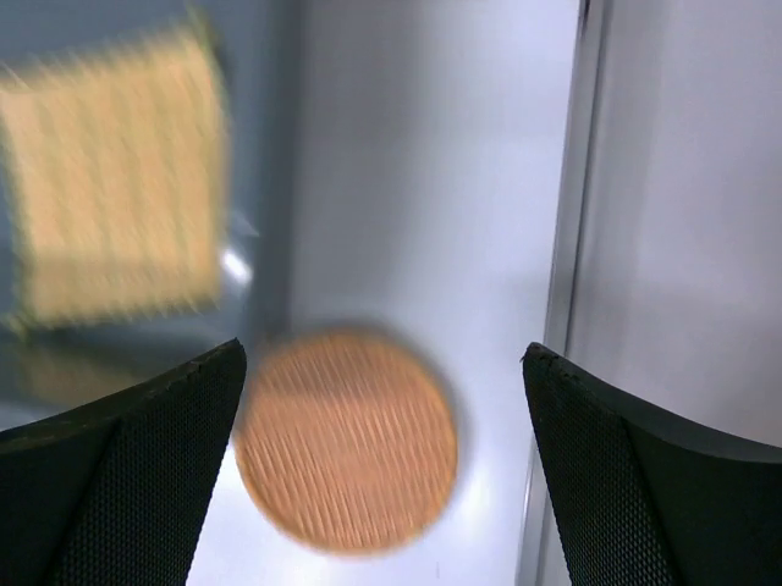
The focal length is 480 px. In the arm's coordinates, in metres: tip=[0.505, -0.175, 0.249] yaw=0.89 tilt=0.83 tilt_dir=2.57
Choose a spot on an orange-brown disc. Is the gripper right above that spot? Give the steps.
Orange-brown disc: pixel (346, 438)
Where the gripper would land: (432, 301)
Error right in the image ~ -0.068 m
Error up in the image ~ -0.110 m
Image right, in the arm's axes = (cos(yaw), sin(yaw)) = (cos(0.89), sin(0.89)) = (0.629, 0.777)
Image up, in the arm's axes = (-sin(yaw), cos(yaw)) = (-0.777, 0.629)
Move = error right * image right + error up * image up = -0.068 * (0.629, 0.777) + (-0.110) * (-0.777, 0.629) = (0.043, -0.122) m
Goal = tip + move = (0.505, -0.175) + (0.043, -0.122) = (0.548, -0.297) m
Distance to move = sqrt(0.043**2 + (-0.122)**2) = 0.129 m
Lined up (within 0.02 m)? 0.129 >= 0.02, so no
